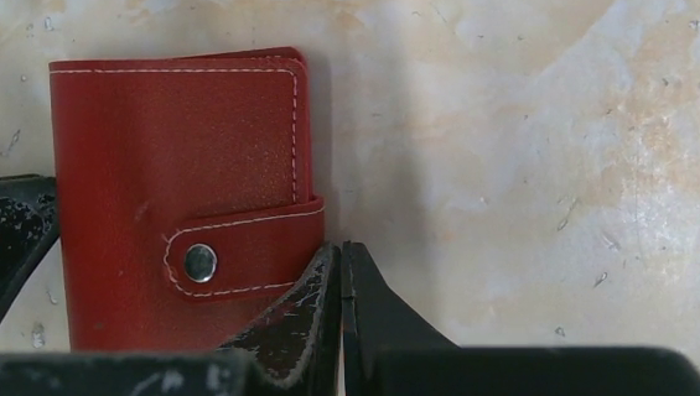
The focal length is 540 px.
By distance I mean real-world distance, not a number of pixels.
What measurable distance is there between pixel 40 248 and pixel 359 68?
0.325ft

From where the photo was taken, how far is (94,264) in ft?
0.472

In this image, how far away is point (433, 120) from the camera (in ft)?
0.470

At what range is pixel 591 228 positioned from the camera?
0.453 ft

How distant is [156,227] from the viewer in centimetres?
13.9

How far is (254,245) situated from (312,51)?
0.182ft

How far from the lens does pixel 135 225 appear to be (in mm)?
140

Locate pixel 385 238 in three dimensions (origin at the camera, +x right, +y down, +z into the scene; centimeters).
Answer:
(1.0, 1.1, 15.1)

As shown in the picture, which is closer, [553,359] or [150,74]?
[553,359]

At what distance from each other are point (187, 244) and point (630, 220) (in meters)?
0.113

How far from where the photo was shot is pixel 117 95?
0.442ft

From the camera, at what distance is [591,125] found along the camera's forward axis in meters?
0.135

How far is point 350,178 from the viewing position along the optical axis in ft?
0.494

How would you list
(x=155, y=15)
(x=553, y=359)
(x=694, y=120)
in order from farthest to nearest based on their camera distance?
1. (x=155, y=15)
2. (x=694, y=120)
3. (x=553, y=359)

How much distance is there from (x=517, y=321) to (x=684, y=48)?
8.1 cm

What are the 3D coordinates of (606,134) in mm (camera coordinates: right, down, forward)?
(65, -16, 134)

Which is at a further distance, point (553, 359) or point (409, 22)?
point (409, 22)

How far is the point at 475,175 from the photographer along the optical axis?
0.143 meters

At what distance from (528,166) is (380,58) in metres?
0.049

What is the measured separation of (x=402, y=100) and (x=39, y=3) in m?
0.118

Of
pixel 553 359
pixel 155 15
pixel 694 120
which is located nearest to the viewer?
pixel 553 359

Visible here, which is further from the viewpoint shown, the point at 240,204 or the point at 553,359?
the point at 240,204

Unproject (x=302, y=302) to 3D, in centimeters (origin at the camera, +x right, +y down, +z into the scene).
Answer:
(-0.9, 1.9, 10.0)
